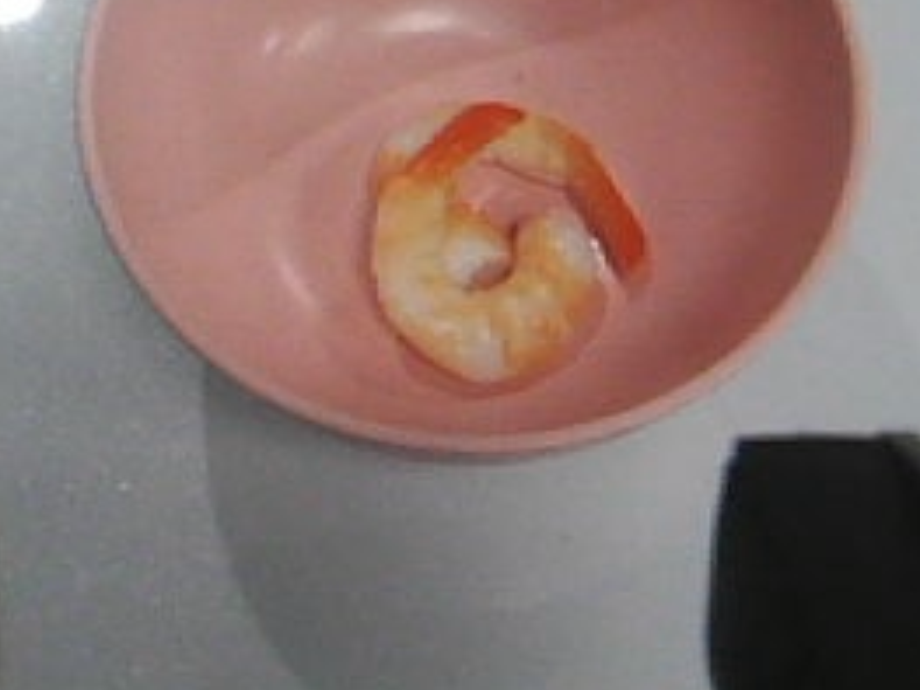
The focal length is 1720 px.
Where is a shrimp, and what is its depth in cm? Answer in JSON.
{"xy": [498, 302], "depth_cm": 31.7}
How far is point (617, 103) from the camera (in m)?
0.34
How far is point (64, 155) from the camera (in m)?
0.36
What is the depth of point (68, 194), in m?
0.35
